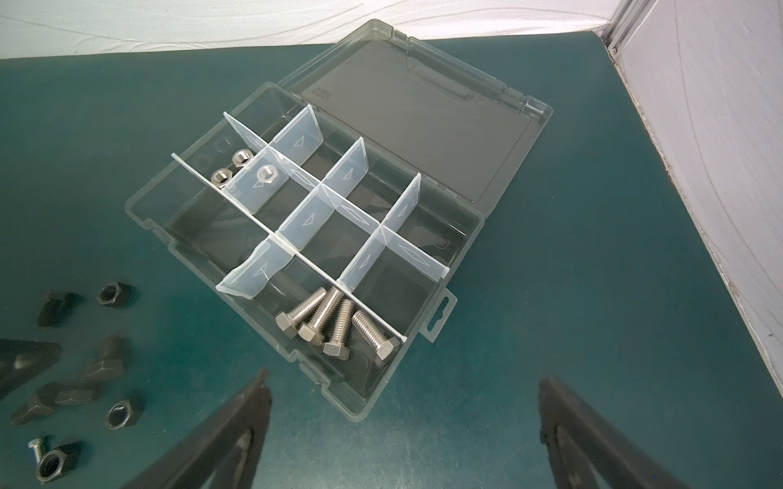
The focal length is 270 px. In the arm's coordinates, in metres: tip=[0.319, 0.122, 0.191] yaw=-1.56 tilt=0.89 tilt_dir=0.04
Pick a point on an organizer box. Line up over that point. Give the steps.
Organizer box: at (149, 220)
Spot straight below the gripper: (405, 378)
Offset right in the picture ≈ -0.249 m
Offset up in the picture ≈ 0.131 m
Picture right, in the arm's axes = (cos(yaw), sin(yaw)) = (cos(-1.56), sin(-1.56)) = (0.011, -1.000)
Picture up, in the arm's axes = (-sin(yaw), cos(yaw)) = (1.000, 0.011)
Move = offset right × picture right + offset up × picture up = -0.249 × (0.011, -1.000) + 0.131 × (1.000, 0.011) = (0.128, 0.250) m
New position = tip + move = (0.319, 0.122) + (0.128, 0.250) = (0.447, 0.372) m
Length of the move = √(0.128² + 0.250²) = 0.281 m
Lined up before the move (within 0.02 m)? 0.281 ≥ 0.02, so no
